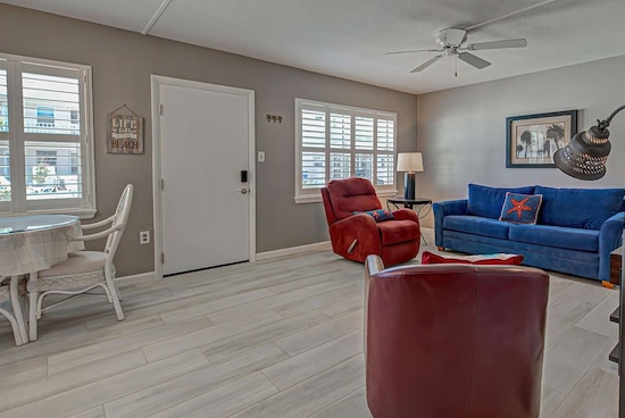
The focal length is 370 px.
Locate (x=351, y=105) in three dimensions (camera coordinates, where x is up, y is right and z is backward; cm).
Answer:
(149, 57, -535)

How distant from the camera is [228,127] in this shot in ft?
13.6

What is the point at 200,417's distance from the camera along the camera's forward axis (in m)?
1.68

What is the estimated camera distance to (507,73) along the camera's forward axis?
191 inches

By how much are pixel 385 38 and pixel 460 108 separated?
2.60 metres

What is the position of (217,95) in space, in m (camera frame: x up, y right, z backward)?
(1.22, -1.02, -4.06)

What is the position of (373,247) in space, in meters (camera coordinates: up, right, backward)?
(-0.42, 0.67, -4.02)

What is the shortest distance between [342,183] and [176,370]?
3.16 meters

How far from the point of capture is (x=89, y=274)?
2.61m

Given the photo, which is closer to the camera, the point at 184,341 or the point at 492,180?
the point at 184,341

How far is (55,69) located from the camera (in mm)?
3183

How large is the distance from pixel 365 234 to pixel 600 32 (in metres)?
2.91

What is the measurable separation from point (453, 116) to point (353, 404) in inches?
200

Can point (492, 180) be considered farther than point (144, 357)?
Yes

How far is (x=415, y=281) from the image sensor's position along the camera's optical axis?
1.31 meters

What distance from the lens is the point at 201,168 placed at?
398cm

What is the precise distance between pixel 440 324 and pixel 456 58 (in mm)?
3731

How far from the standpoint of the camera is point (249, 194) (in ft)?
14.3

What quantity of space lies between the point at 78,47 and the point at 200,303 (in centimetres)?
244

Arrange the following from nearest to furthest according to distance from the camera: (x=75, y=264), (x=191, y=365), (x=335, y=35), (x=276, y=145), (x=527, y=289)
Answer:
1. (x=527, y=289)
2. (x=191, y=365)
3. (x=75, y=264)
4. (x=335, y=35)
5. (x=276, y=145)

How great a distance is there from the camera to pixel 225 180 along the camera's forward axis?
4.16 metres

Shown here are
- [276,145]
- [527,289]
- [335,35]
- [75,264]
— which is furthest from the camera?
[276,145]

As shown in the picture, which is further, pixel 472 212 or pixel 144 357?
pixel 472 212
